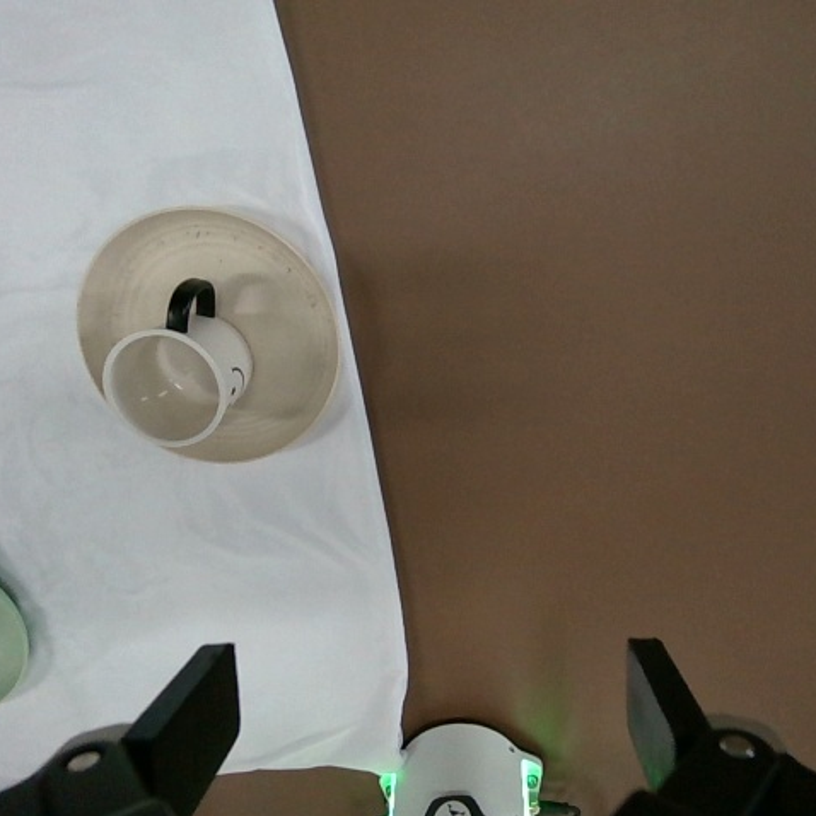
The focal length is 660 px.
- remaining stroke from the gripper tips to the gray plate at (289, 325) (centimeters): 40.6
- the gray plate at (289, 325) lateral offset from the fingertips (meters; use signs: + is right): -0.143
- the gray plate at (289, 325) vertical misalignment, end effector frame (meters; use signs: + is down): -0.087
